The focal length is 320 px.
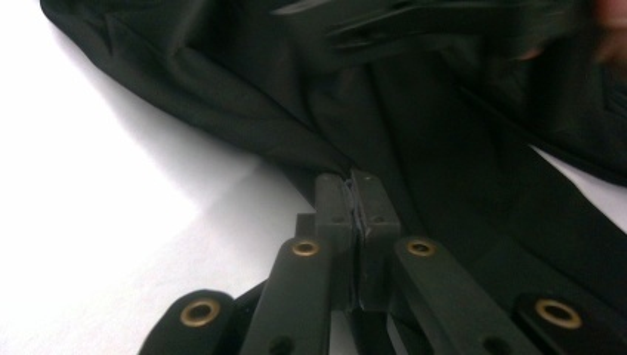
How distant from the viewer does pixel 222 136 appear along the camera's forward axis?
155 mm

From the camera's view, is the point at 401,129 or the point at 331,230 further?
the point at 401,129

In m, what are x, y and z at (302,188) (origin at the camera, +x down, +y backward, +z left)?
(0.005, -0.148, 0.005)

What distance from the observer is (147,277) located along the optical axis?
0.394 ft

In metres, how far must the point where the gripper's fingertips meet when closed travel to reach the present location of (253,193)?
0.050

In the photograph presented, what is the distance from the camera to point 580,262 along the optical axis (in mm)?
168

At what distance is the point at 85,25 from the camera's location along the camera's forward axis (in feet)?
0.549

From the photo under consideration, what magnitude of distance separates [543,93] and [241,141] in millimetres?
148

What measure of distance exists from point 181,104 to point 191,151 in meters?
0.023

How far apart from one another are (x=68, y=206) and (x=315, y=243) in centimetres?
11.1

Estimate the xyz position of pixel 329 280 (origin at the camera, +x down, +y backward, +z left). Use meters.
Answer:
(0.020, -0.062, -0.003)

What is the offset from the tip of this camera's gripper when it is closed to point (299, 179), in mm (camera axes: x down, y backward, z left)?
(-7, -35, 16)

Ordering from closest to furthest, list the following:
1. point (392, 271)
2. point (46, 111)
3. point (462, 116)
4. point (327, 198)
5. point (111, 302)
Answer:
point (392, 271) < point (327, 198) < point (111, 302) < point (46, 111) < point (462, 116)

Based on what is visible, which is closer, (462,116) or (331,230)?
(331,230)

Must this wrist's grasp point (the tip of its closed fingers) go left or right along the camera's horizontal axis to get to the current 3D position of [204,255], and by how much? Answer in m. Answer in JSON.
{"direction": "left", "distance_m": 0.053}

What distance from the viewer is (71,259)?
117 mm

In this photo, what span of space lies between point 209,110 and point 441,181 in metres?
0.129

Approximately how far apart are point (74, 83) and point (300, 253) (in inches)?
6.05

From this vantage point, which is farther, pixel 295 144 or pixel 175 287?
pixel 295 144

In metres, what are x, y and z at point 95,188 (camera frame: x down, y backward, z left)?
(0.004, -0.132, 0.090)

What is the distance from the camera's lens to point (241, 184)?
0.486 feet

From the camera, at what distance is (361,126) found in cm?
18.1

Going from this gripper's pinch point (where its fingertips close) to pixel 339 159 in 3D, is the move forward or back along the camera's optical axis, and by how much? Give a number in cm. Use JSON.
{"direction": "forward", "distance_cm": 4.3}

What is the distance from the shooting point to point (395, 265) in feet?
0.229

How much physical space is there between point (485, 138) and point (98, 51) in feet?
0.744

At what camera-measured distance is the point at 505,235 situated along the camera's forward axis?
16.9 centimetres

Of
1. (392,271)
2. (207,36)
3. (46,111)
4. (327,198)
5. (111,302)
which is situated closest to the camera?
(392,271)
